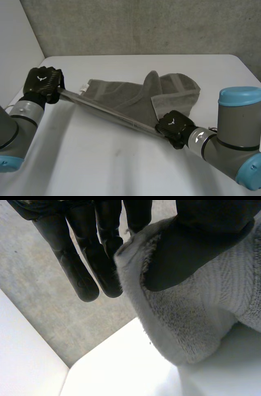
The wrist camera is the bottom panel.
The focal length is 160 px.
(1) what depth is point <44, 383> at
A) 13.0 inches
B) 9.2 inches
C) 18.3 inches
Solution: C
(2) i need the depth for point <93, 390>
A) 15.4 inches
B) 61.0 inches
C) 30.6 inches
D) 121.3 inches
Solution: A
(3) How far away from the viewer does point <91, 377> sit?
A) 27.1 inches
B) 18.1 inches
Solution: B
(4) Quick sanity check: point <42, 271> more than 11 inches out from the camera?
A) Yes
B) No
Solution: A
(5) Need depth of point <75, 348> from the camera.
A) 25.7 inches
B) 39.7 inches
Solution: A
